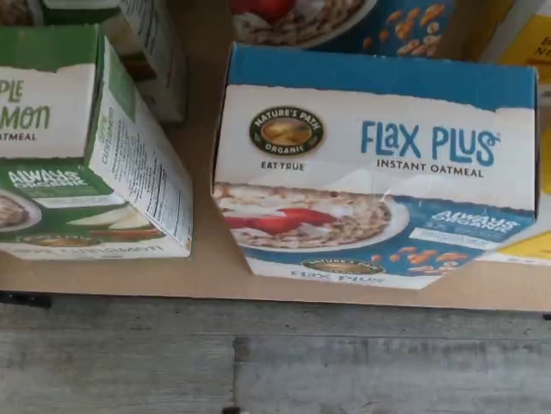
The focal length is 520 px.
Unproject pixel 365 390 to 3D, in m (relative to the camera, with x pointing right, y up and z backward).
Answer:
(0.071, -0.148, -0.445)

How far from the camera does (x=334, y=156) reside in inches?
7.77

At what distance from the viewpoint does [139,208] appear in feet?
0.89

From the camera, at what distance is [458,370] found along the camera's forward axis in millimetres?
446

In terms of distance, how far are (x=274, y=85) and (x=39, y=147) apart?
0.10 m

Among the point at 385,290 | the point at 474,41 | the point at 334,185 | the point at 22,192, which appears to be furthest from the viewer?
the point at 474,41

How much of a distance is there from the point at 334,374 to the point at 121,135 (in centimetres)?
29.7

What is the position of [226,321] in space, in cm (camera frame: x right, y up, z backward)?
(-5.0, -9.3, -46.3)

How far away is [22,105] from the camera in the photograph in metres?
0.21

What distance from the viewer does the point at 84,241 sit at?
0.32m

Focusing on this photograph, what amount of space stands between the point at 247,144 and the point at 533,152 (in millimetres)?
108

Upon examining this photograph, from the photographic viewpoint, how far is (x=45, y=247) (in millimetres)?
340

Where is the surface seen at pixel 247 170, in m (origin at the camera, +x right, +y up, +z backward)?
(-0.013, 0.018, -0.198)

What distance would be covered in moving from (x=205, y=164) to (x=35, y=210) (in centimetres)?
17.7

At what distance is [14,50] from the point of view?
0.22 m

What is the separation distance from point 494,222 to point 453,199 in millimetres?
22

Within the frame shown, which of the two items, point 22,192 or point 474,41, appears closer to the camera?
point 22,192

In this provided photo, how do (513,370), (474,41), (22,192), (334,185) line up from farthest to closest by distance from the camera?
(513,370) > (474,41) > (22,192) > (334,185)

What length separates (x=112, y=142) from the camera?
0.23m

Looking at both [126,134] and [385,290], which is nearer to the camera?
[126,134]

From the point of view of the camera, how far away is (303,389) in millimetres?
448
